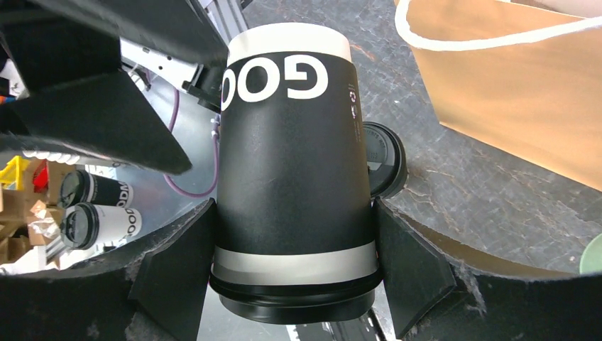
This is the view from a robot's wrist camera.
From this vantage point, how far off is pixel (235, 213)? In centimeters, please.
12.0 centimeters.
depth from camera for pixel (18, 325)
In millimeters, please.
46 millimeters.
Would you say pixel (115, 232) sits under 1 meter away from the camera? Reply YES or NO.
YES.
